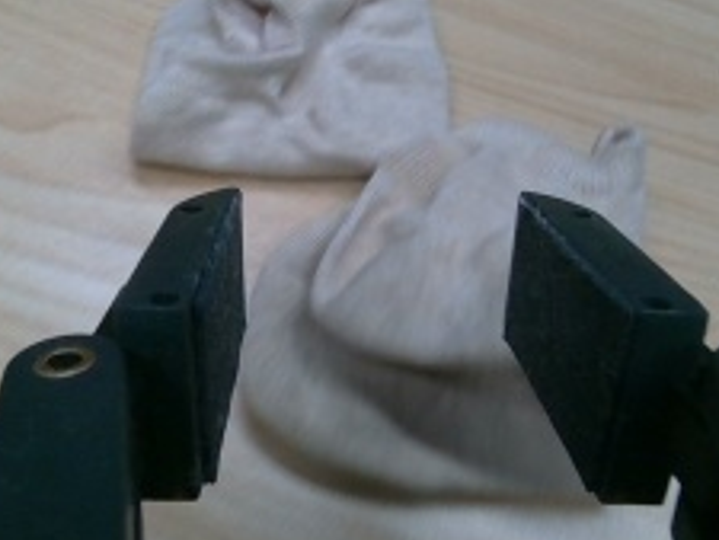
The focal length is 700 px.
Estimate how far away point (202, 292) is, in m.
0.078
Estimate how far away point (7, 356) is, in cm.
14.9
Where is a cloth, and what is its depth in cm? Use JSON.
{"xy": [295, 81], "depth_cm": 18.7}
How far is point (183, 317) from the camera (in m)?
0.072
